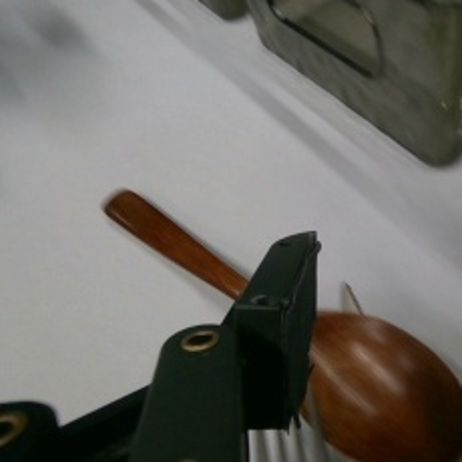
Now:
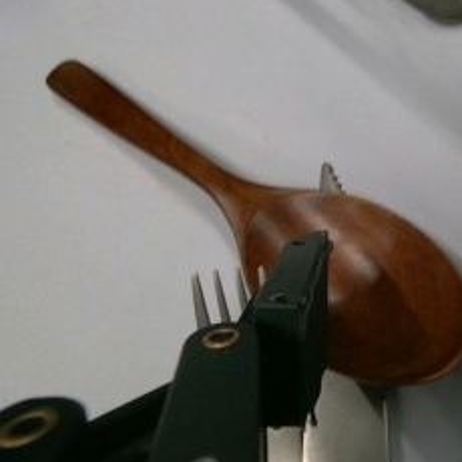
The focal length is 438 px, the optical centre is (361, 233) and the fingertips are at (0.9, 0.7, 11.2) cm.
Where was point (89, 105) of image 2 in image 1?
[142, 230]
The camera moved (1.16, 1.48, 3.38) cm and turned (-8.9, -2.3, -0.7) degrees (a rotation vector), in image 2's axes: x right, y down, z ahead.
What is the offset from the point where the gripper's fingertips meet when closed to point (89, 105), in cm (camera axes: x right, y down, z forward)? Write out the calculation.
Same point in image 1: (142, 230)
Lens distortion: small
Without the rotation = (142, 230) rotated by (8.9, 2.3, 0.7) degrees = (161, 159)
Shift in x = 161 - 89 = 72 px
Pixels from centre = 161 - 361 = -200 px
Depth = (focal length · move right - pixels from centre · move ahead) / shift = (438 · 1.16 - (-200) · 3.38) / 72 = (508.08 - (-676)) / 72 = 1184.08 / 72 = 16.4 cm
Right of the camera = (x - centre x) · depth / focal length = (89 - 361) · 16.4 / 438 = -10.2 cm
Down from the camera = (y - centre y) · depth / focal length = (105 - 233) · 16.4 / 438 = -4.8 cm
From the fingertips = (right, down, depth) - fingertips = (-10.2, -4.8, 16.4) - (0.9, 0.7, 11.2) = (-11.1, -5.5, 5.2) cm
If I closed now, would that point be between the fingertips? no
